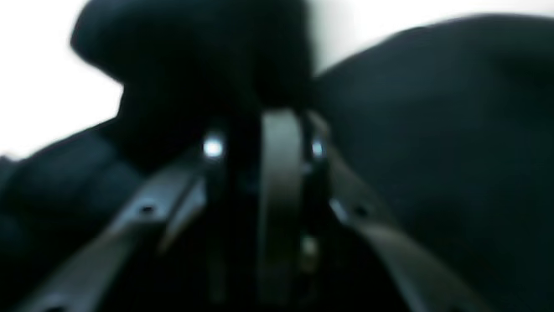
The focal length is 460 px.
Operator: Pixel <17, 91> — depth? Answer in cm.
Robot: 33.8 cm.
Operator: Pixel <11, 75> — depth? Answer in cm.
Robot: 35.1 cm.
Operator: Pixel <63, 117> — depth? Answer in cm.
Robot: 31.6 cm.
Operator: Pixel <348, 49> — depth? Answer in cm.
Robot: 34.9 cm.
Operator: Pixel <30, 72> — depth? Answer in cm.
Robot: 35.1 cm.
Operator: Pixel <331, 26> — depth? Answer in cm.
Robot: 36.8 cm.
